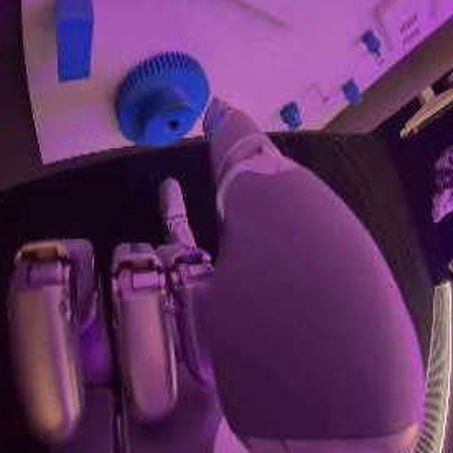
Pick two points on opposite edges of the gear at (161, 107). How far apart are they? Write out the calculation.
Actual size ≈ 4.5 cm
Edges: (161, 55), (161, 145)
Size in pixels = 145 − 55 = 90 px
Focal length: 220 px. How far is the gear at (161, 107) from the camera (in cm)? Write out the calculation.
Distance from the camera = focal length × actual size / size in pixels = 220 × 4.5 / 90 = 11.0 cm
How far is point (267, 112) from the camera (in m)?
0.226
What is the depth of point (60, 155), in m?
0.120
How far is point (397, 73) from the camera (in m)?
0.283
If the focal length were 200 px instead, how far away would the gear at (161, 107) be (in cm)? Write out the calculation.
Distance from the camera = focal length × actual size / size in pixels = 200 × 4.5 / 90 = 10.0 cm
